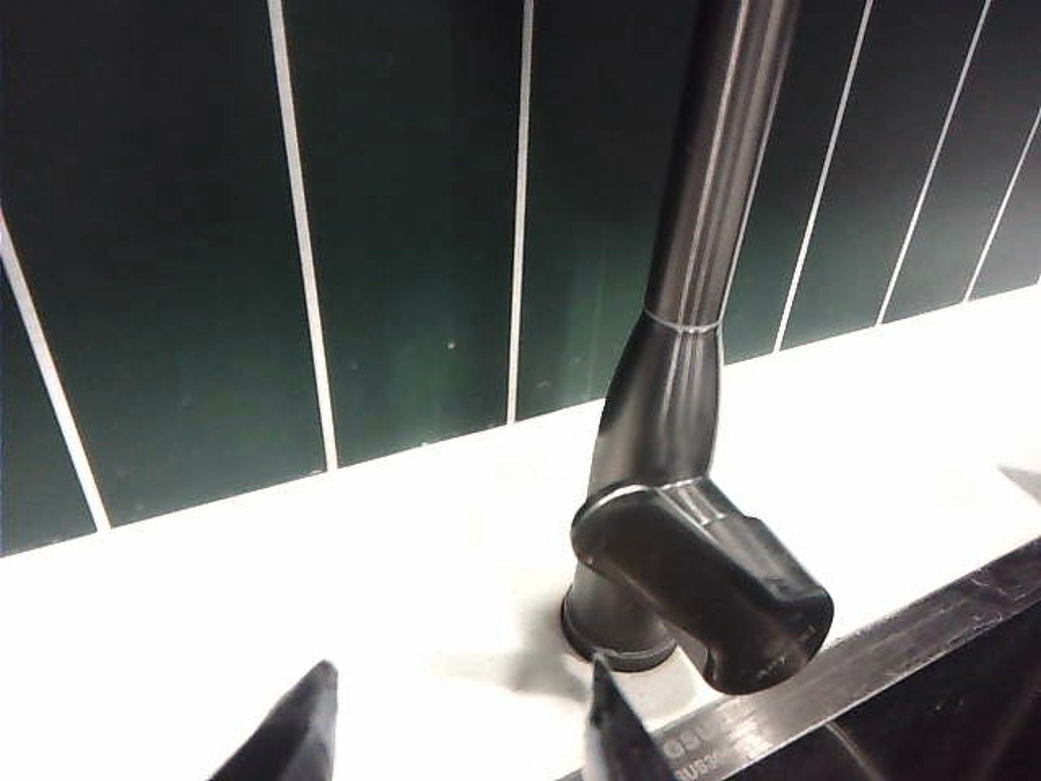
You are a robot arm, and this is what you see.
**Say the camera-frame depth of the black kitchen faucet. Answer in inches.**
6.5 inches

